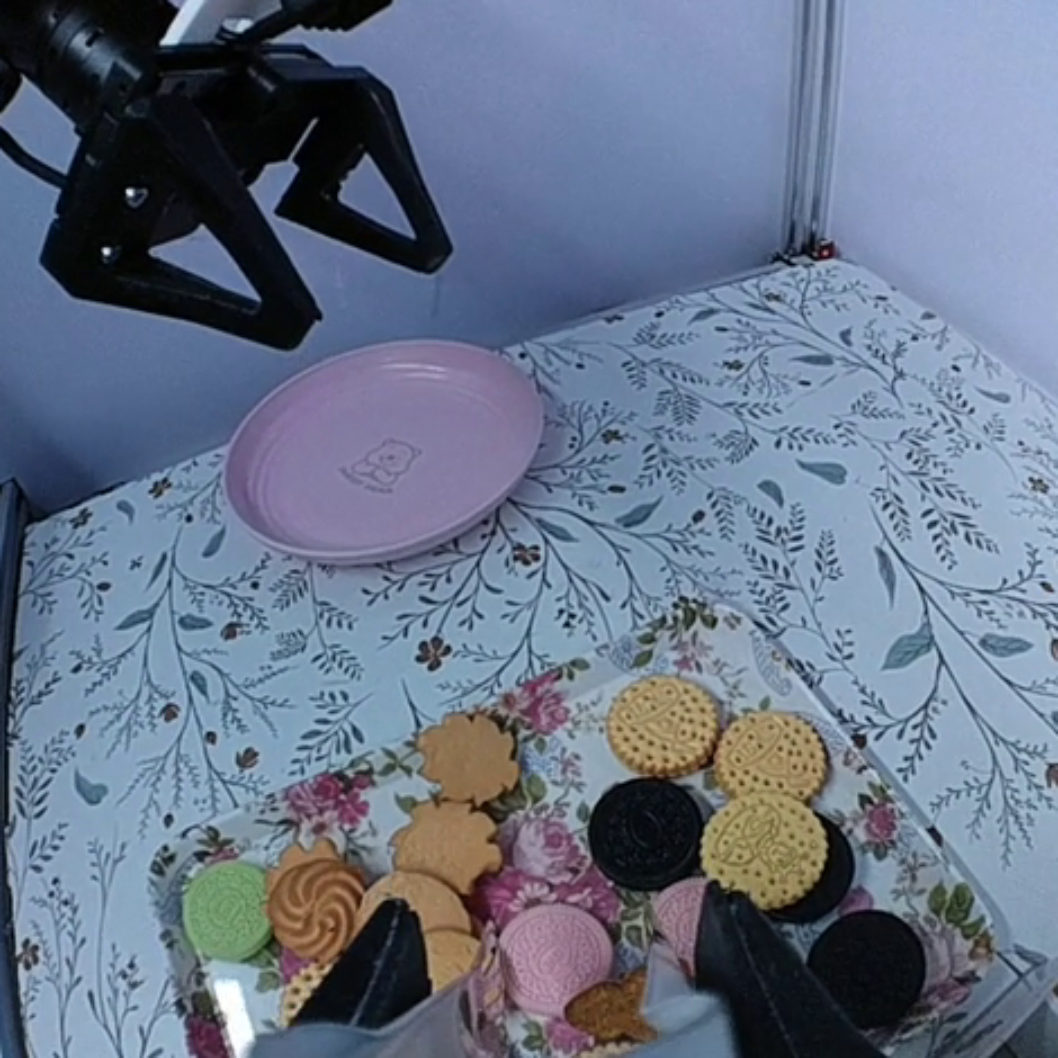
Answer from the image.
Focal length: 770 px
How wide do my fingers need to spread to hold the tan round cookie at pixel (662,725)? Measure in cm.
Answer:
Around 4.6 cm
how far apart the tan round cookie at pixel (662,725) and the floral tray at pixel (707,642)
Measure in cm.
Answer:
Around 5.7 cm
